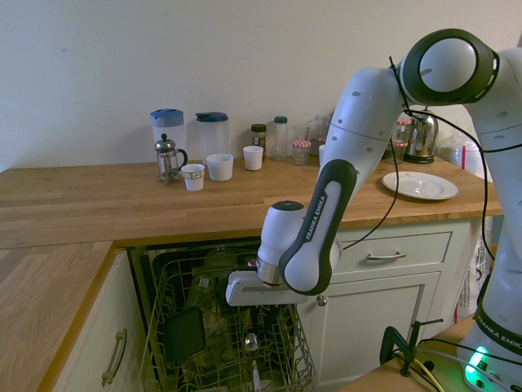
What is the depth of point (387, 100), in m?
0.552
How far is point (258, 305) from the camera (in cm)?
76.9
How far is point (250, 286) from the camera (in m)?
0.739
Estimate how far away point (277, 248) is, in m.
0.689
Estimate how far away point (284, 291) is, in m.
0.765
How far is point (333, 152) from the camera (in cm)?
58.9
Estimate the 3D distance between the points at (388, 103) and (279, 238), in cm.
32.9
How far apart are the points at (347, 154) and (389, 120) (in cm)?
9.2
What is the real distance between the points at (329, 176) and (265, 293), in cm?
33.4
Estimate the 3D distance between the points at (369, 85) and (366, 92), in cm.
1.3
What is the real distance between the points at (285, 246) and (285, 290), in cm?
14.0
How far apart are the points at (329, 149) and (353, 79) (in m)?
0.127
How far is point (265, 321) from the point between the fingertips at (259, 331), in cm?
3.4
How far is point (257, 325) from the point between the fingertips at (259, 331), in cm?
3.6
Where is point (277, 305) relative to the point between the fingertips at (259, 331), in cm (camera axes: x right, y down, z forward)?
4.3, -7.5, -3.1
